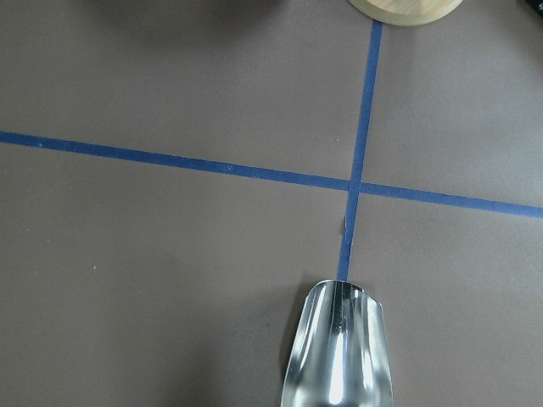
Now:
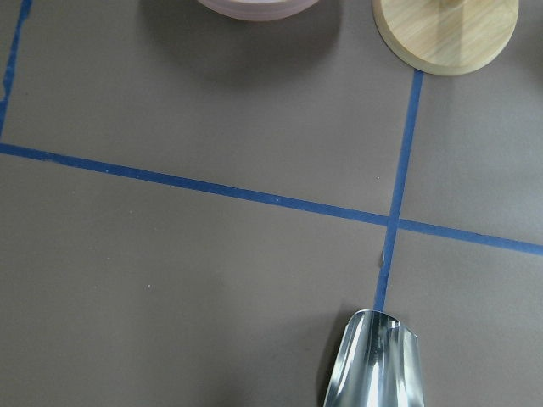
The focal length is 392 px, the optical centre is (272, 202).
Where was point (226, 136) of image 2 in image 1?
[169, 101]
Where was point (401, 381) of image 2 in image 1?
[366, 351]
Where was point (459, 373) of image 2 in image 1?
[428, 340]
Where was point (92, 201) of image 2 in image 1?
[27, 178]
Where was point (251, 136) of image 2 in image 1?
[197, 100]
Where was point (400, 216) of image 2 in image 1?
[362, 180]
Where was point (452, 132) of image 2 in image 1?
[415, 87]
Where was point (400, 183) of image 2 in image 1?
[361, 144]
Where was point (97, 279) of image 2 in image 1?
[38, 262]
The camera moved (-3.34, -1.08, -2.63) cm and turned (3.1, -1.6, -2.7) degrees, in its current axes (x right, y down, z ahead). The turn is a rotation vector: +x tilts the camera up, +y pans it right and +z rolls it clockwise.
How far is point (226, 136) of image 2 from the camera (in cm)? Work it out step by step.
Match in image 1: (169, 101)
Lens distortion: small
With the camera's turn undone = (169, 101) rotated by (-3.1, 1.6, 2.7) degrees = (186, 120)
Parallax in x = 186 − 226 = -40 px
Pixels from centre = 186 − 272 = -86 px
Depth = (focal length × move right − pixels from centre × move ahead) ÷ parallax = (392 × (-3.34) − (-86) × (-2.63)) ÷ (-40) = (-1309.28 − 226.18) ÷ (-40) = -1535.46 ÷ (-40) = 38.4 cm
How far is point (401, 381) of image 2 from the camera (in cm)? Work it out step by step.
Match in image 1: (366, 351)
Lens distortion: small
With the camera's turn undone = (366, 351) rotated by (-3.1, 1.6, 2.7) degrees = (372, 382)
Parallax in x = 372 − 401 = -29 px
Pixels from centre = 372 − 272 = 100 px
Depth = (focal length × move right − pixels from centre × move ahead) ÷ parallax = (392 × (-3.34) − 100 × (-2.63)) ÷ (-29) = (-1309.28 − (-263)) ÷ (-29) = -1046.28 ÷ (-29) = 36.1 cm
